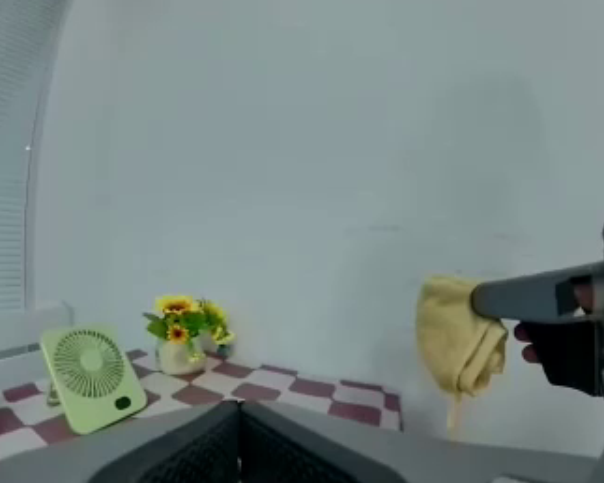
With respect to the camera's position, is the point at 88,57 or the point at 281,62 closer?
the point at 281,62

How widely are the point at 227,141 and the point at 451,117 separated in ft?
1.665

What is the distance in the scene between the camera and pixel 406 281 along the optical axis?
0.537 meters

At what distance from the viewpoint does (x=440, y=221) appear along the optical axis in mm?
526

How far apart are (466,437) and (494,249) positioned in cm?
36.4

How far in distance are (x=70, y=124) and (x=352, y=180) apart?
35.49 inches

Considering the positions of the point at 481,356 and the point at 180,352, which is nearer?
the point at 481,356

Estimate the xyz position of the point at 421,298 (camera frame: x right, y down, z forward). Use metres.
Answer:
(0.107, 0.049, 0.247)

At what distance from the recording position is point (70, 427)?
0.256 meters

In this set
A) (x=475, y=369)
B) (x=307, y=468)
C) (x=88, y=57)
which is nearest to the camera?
(x=307, y=468)

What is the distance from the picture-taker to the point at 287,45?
65.1cm

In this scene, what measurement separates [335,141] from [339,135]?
0.014 m

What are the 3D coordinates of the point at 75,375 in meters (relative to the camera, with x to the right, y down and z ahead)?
(-0.311, 0.189, 0.287)

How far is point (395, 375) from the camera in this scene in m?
0.528

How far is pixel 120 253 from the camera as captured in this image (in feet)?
2.625

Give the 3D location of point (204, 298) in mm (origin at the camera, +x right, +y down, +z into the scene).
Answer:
(-246, 146, 680)

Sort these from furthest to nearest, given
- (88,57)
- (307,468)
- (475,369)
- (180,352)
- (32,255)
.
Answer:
(88,57) → (32,255) → (180,352) → (475,369) → (307,468)

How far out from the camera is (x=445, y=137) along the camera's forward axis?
53.1cm

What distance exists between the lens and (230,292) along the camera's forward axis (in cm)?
65.6

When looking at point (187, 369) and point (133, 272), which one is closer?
point (187, 369)

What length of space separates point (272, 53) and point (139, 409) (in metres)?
0.833

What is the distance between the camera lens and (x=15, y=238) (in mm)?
554

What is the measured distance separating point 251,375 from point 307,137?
52.9 centimetres
